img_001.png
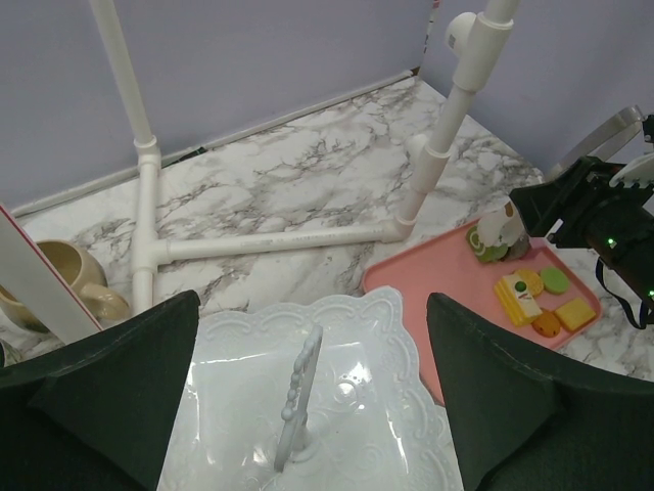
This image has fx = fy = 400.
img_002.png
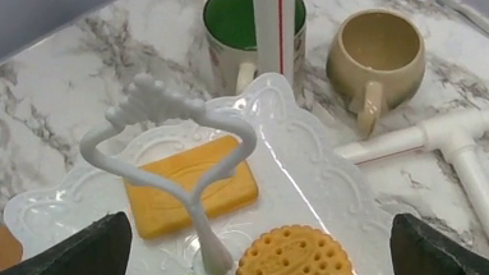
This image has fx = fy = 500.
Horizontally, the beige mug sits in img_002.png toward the right.
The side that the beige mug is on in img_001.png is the left.
